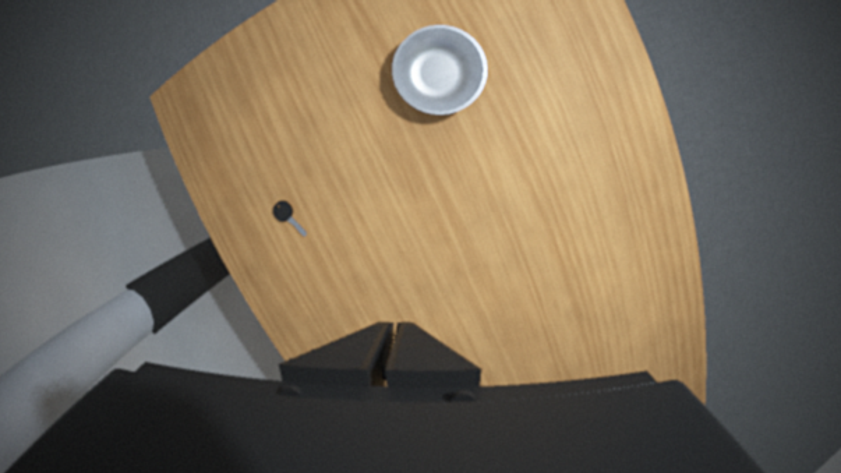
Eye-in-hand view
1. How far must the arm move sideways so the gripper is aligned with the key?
Close to 5.8in to the left.
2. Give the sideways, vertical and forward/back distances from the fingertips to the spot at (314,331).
5.1in to the left, 6.3in down and 11.4in forward, relative to the hand.
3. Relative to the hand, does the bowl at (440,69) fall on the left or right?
I'd say right.
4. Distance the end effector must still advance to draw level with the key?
Estimated 11.1in.
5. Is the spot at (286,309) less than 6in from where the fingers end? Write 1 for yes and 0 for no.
0
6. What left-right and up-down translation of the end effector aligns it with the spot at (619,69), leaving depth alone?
Correction is 8.9in to the right and 6.3in up.
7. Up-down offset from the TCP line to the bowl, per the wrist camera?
Estimate: 5.6in up.
